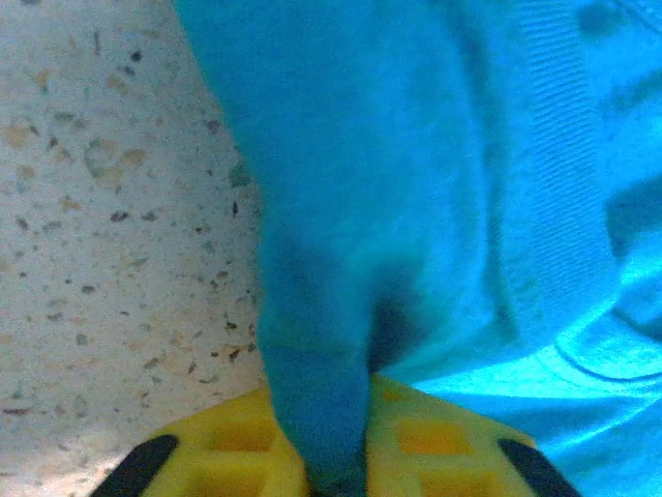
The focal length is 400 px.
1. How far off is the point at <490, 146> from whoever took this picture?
Looks like 9.2 cm.
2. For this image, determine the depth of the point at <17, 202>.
About 6.1 cm.
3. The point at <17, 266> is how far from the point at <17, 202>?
That's roughly 1.1 cm.
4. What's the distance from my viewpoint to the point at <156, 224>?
7.2 cm or so.
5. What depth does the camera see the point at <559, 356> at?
Depth: 12.3 cm.
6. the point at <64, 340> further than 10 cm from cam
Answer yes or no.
no
